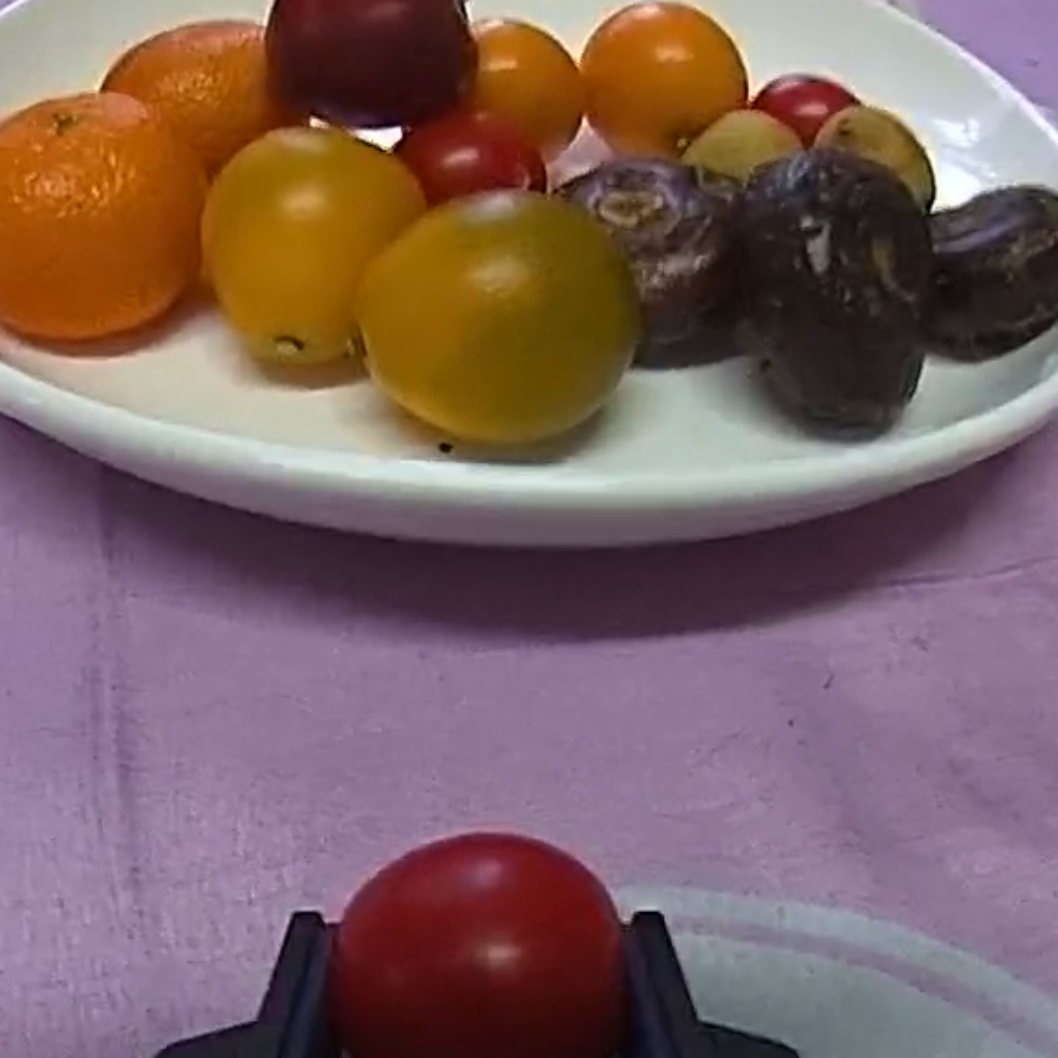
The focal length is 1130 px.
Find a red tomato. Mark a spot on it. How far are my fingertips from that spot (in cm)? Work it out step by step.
Where the fingertips would meet: at (470, 967), depth: about 13.1 cm
Red tomato: at (473, 967), depth: about 10.3 cm
Forward = object depth - fingertip depth = 10.3 - 13.1 = -2.8 cm
Right of the fingertips: about 0.0 cm
Down from the fingertips: about -0.7 cm
Straight-line distance = sqrt(forward^2 + right^2 + down^2) = sqrt((-2.8)^2 + 0.0^2 + (-0.7)^2) = 2.9 cm
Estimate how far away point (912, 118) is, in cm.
24.4
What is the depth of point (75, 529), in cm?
17.0
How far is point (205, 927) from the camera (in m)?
0.14
